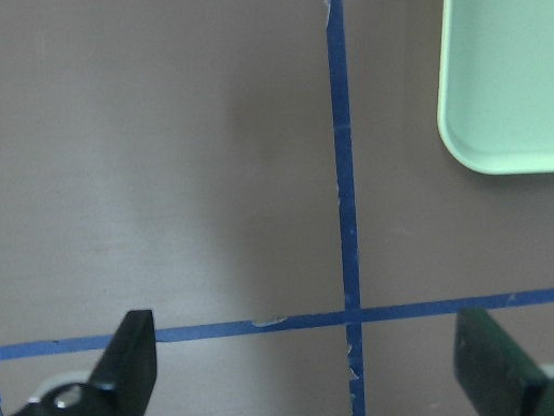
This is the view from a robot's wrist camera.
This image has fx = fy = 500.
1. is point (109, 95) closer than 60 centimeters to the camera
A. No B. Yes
B
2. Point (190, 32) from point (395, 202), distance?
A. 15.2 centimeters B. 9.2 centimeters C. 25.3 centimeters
A
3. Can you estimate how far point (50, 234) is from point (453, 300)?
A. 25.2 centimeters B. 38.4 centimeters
A
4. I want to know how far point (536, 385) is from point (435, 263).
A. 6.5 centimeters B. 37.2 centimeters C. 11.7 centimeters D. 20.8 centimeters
D
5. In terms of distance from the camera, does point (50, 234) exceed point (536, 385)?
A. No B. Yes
B
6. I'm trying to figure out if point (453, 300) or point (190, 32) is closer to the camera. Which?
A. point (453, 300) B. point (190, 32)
B
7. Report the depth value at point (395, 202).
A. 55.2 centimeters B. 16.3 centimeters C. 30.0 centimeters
C
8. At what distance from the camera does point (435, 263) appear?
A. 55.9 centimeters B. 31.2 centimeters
B
